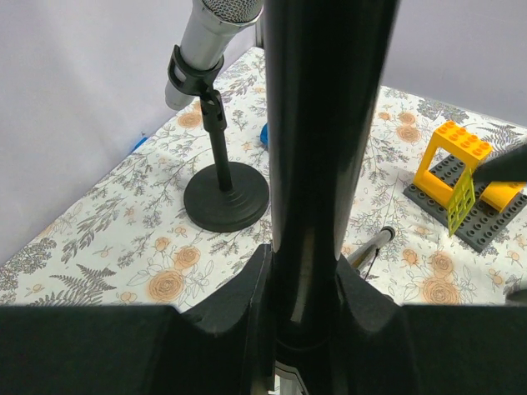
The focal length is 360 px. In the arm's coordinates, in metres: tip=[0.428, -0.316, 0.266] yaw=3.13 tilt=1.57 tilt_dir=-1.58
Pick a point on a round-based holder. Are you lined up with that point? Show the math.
Round-based holder: at (221, 210)
Going straight down, the gripper lands at: (293, 390)
Gap right in the image: about -0.097 m
Gap up in the image: about 0.202 m
Image right, in the arm's axes = (cos(yaw), sin(yaw)) = (cos(3.13), sin(3.13)) = (-1.000, 0.012)
Image up, in the arm's axes = (-sin(yaw), cos(yaw)) = (-0.012, -1.000)
Move = gap right * image right + gap up * image up = -0.097 * (-1.000, 0.012) + 0.202 * (-0.012, -1.000) = (0.095, -0.203) m
New position = tip + move = (0.428, -0.316) + (0.095, -0.203) = (0.523, -0.519) m
Distance to move = sqrt(0.095^2 + (-0.203)^2) = 0.224 m
Lined up (within 0.02 m)? 0.224 >= 0.02, so no
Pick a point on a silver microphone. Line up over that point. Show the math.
Silver microphone: at (211, 21)
Going straight down, the gripper lands at: (293, 390)
Gap right in the image: about -0.065 m
Gap up in the image: about 0.169 m
Image right, in the arm's axes = (cos(yaw), sin(yaw)) = (cos(3.13), sin(3.13)) = (-1.000, 0.012)
Image up, in the arm's axes = (-sin(yaw), cos(yaw)) = (-0.012, -1.000)
Move = gap right * image right + gap up * image up = -0.065 * (-1.000, 0.012) + 0.169 * (-0.012, -1.000) = (0.063, -0.170) m
New position = tip + move = (0.428, -0.316) + (0.063, -0.170) = (0.491, -0.486) m
Distance to move = sqrt(0.063^2 + (-0.170)^2) = 0.181 m
Lined up before moving (within 0.02 m)? 0.181 >= 0.02, so no
